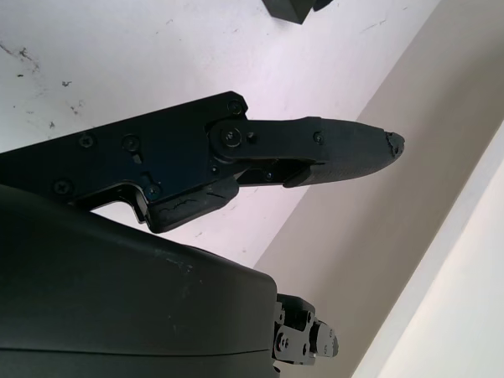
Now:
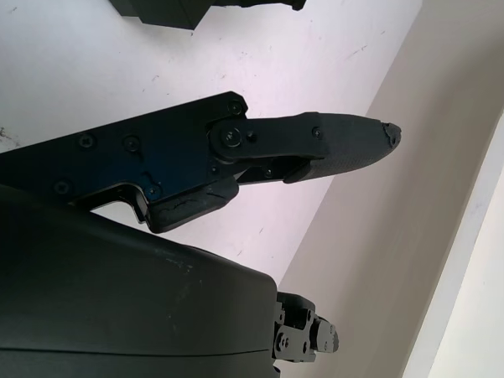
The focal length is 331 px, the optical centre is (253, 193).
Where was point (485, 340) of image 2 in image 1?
[456, 321]
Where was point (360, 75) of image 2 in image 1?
[375, 49]
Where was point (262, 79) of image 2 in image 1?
[274, 39]
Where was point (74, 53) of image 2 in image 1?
out of view
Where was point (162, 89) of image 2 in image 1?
[175, 34]
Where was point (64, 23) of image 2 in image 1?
out of view
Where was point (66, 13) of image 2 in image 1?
out of view
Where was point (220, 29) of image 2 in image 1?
out of view
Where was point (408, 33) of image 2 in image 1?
[432, 12]
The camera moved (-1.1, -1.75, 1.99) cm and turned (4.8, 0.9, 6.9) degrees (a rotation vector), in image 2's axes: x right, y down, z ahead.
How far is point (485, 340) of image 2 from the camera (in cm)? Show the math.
Match in image 1: (456, 321)
Lens distortion: small
With the camera's turn undone = (456, 321) rotated by (-4.8, -0.9, -6.9) degrees = (471, 326)
Parallax in x = 471 - 485 = -14 px
Pixels from centre = 471 - 253 = 218 px
Depth = (focal length · move right - pixels from centre · move ahead) / parallax = (331 · (-1.1) - 218 · 1.99) / (-14) = (-364.1 - 433.82) / (-14) = -797.92 / (-14) = 57.0 cm
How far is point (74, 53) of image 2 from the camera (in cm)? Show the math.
Match in image 1: out of view, so can't triangulate
Depth ≈ 20.4 cm
